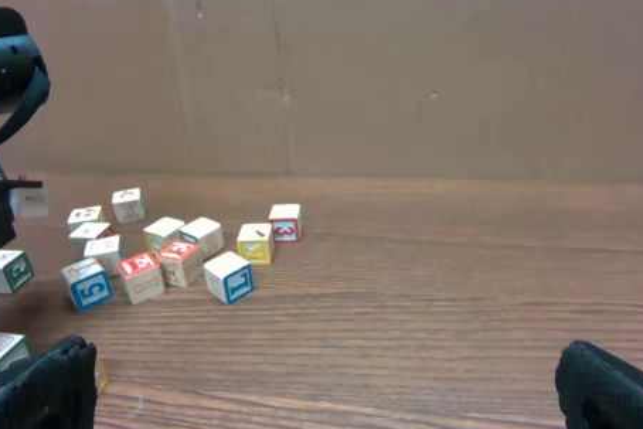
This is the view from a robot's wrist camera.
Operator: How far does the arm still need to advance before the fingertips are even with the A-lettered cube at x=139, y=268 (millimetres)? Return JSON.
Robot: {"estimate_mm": 268}
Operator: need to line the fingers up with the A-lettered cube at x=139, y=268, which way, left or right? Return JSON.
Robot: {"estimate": "left"}
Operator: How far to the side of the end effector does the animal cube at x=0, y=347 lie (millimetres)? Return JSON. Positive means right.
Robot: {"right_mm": -241}
